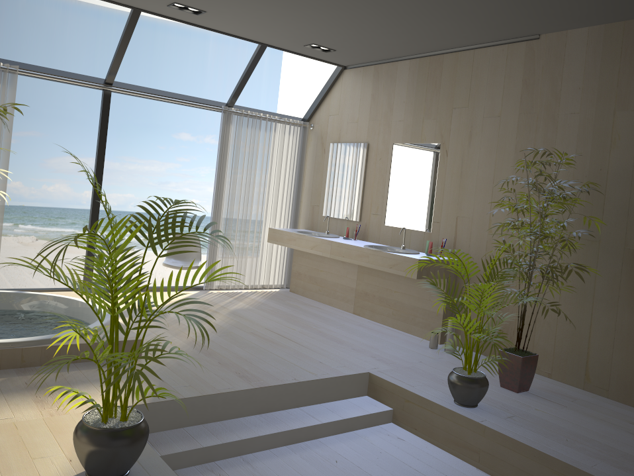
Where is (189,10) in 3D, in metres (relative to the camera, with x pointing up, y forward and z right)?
(2.05, 5.18, -1.15)

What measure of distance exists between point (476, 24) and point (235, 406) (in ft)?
11.3

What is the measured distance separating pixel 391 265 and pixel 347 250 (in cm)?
63

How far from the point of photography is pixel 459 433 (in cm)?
366

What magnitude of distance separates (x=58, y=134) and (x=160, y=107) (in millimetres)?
2729

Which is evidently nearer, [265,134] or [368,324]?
[368,324]

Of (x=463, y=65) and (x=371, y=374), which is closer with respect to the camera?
(x=371, y=374)

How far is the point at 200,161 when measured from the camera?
1667 centimetres

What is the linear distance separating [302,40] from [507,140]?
226 cm

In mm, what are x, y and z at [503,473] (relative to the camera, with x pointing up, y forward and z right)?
(-1327, 3411, 1056)

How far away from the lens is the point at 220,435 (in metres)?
3.40

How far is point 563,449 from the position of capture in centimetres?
329

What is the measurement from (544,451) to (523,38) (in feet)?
11.0

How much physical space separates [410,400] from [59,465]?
2.24 meters

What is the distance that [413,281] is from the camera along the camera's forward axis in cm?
564

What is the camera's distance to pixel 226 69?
1661 cm

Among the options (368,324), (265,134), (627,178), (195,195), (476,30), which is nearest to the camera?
(627,178)

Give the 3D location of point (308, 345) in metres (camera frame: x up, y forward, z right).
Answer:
(-0.88, 4.85, -0.07)

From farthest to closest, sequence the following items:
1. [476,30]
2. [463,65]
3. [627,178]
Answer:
[463,65] → [476,30] → [627,178]

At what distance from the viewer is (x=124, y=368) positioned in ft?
8.33

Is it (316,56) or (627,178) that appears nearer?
(627,178)

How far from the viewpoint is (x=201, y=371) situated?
3946mm

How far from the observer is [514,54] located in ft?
16.3
